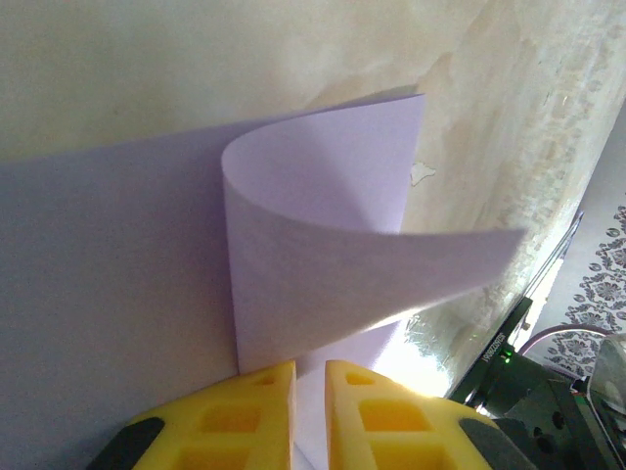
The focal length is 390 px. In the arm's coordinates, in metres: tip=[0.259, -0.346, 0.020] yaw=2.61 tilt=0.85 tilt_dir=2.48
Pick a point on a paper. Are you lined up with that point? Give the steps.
Paper: pixel (118, 294)
Where the gripper would land if it went straight down: (306, 376)
Gap right in the picture ~ -0.033 m
Gap up in the picture ~ 0.044 m
Picture right, in the arm's axes = (cos(yaw), sin(yaw)) = (cos(2.61), sin(2.61)) = (-0.862, 0.507)
Picture up, in the arm's axes = (-sin(yaw), cos(yaw)) = (-0.507, -0.862)
Move = gap right * picture right + gap up * picture up = -0.033 * (-0.862, 0.507) + 0.044 * (-0.507, -0.862) = (0.006, -0.055) m
Goal = tip + move = (0.259, -0.346) + (0.006, -0.055) = (0.265, -0.401) m
Distance to move = sqrt(0.006**2 + (-0.055)**2) = 0.055 m
Lined up (within 0.02 m)? 0.055 >= 0.02, so no
